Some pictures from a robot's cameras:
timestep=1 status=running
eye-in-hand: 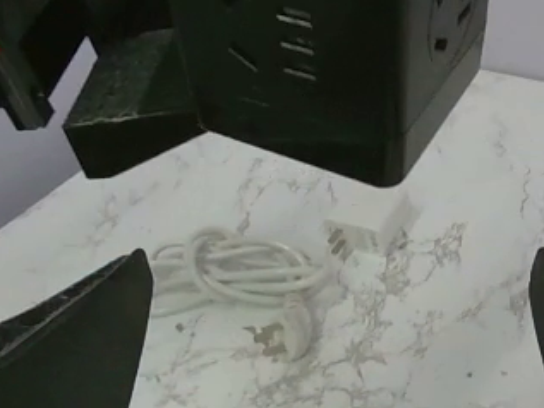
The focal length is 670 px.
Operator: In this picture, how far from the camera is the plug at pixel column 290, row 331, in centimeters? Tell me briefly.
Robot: Approximately 48.3 cm.
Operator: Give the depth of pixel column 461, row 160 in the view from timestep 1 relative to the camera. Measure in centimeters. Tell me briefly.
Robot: Maybe 61.2 cm.
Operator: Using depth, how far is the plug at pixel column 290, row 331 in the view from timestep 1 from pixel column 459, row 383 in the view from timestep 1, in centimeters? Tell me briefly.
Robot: 12.2 cm or so.
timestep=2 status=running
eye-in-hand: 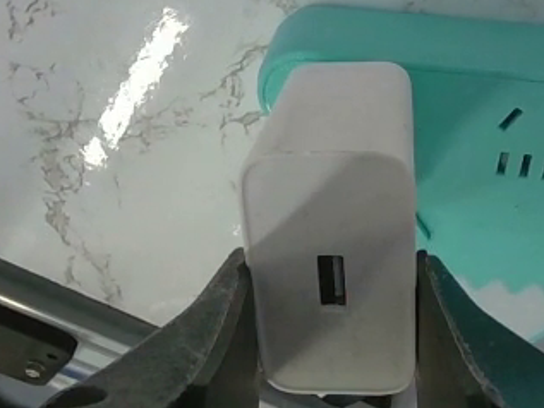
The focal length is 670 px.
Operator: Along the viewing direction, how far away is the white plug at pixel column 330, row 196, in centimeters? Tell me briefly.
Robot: 11.6 cm.
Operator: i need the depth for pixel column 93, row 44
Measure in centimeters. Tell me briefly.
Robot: Around 22.5 cm.
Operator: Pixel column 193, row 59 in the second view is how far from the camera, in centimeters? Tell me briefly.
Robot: About 22.1 cm from the camera.
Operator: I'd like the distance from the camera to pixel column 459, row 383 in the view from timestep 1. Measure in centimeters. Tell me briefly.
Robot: Its depth is about 44.1 cm.
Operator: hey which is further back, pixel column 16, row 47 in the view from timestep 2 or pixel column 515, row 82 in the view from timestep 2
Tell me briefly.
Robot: Probably pixel column 16, row 47 in the view from timestep 2.
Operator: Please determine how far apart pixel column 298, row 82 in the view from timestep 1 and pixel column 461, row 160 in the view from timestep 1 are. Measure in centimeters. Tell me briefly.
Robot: Approximately 49.6 cm.
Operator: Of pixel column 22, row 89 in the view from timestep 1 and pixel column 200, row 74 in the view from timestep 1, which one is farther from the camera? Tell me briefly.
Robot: Pixel column 22, row 89 in the view from timestep 1 is the more distant one.
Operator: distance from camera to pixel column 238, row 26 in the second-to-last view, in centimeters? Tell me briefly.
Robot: Pixel column 238, row 26 in the second-to-last view sits about 14.6 cm away.
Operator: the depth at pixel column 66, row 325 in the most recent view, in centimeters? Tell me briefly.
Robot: 38.8 cm from the camera.
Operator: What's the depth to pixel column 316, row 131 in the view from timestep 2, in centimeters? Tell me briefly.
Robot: I'd say 12.1 cm.
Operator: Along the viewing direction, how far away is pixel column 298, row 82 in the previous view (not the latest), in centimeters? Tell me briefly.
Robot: Depth: 14.6 cm.
